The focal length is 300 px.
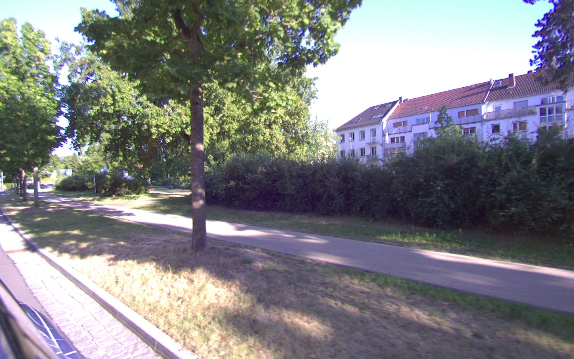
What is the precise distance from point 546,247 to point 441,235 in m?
1.85

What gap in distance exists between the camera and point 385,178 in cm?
898

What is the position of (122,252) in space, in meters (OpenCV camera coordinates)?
(-4.68, 2.12, 8.75)

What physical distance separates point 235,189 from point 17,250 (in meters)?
7.75

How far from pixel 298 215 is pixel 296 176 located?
139 centimetres

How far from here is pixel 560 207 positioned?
18.7 ft

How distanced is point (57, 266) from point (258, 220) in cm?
626

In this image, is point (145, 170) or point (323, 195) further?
point (145, 170)

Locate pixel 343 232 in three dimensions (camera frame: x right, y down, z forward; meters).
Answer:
(1.94, 1.65, 9.41)

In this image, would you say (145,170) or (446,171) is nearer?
(446,171)

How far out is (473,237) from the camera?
22.4 ft

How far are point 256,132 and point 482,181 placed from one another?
10.9m

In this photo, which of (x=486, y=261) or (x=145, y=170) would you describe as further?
(x=145, y=170)

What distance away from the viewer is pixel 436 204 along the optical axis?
23.3ft

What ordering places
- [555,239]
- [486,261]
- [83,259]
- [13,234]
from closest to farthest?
[555,239], [486,261], [83,259], [13,234]

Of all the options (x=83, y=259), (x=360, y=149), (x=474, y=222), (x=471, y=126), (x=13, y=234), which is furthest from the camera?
(x=360, y=149)

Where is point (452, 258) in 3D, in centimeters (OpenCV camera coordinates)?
(354, 162, 622)

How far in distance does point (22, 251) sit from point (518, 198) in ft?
45.4

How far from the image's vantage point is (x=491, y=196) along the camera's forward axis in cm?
658

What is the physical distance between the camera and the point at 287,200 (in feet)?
33.9

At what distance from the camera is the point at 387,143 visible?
54.1 meters

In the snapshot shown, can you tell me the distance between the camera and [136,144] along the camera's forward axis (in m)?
18.3

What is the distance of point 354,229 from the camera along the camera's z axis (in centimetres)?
943
